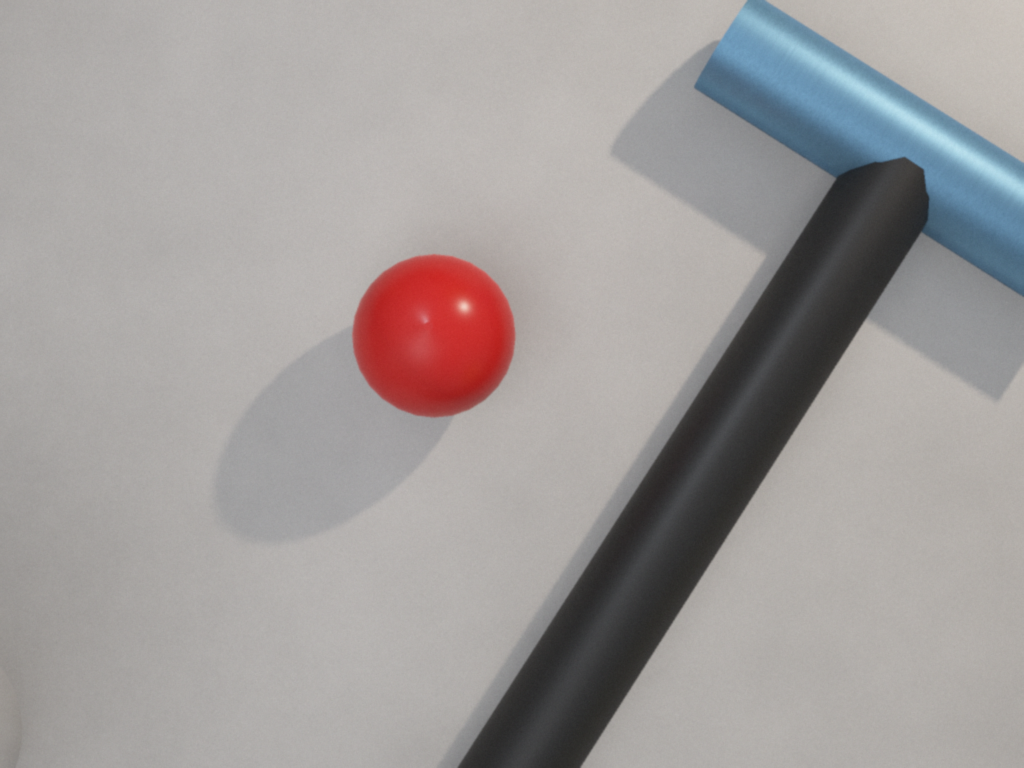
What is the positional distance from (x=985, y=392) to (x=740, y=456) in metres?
0.075

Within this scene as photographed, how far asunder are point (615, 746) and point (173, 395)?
0.144 meters

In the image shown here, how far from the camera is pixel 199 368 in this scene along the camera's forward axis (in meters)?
0.314

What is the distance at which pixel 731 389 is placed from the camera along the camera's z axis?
0.290m

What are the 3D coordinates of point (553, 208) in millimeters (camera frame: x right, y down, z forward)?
(11, -46, 317)

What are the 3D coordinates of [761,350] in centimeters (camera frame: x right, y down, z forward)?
(6.0, -0.8, 29.0)

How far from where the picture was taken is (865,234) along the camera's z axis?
0.953ft

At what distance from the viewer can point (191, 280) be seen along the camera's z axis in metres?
0.316

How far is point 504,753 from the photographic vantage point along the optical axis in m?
0.283

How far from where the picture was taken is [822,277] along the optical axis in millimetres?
290

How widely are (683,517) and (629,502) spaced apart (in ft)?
0.054

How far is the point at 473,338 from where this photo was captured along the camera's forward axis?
27.7 cm

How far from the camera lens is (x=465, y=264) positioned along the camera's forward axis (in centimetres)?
28.7

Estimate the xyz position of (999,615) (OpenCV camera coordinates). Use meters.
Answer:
(0.124, 0.059, 0.309)

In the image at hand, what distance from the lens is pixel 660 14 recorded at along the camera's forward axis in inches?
12.62

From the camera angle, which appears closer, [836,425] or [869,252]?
[869,252]

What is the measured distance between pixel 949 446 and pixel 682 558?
8.1 cm

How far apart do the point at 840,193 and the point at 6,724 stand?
0.241 m

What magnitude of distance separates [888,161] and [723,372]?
6.4 cm
